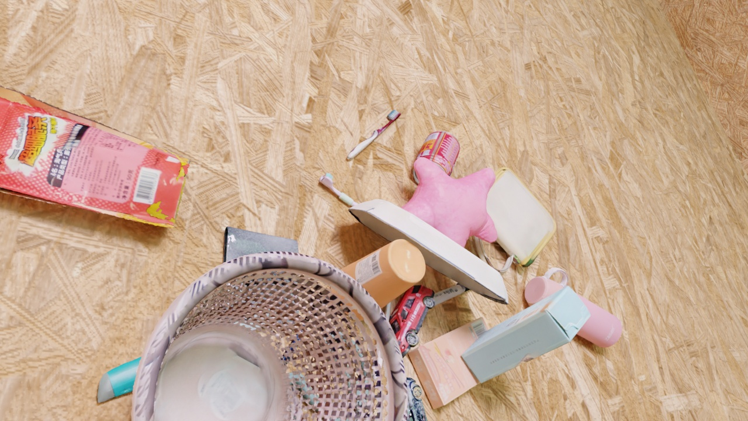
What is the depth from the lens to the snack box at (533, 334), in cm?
73.2
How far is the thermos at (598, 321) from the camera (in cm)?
97.1
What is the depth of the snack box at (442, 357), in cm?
78.4
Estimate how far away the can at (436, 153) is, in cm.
94.0
